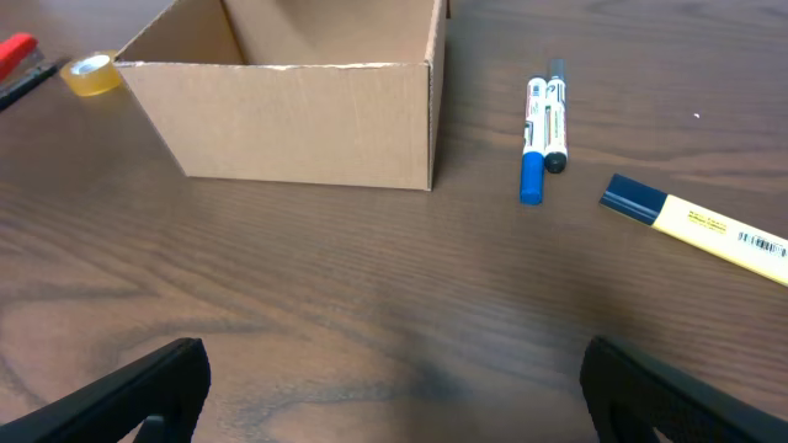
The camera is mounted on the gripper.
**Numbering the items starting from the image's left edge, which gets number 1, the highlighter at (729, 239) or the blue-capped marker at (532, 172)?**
the blue-capped marker

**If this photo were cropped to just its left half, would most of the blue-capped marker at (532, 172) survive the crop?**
no

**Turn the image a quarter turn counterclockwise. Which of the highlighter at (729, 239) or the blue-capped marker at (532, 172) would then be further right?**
the highlighter

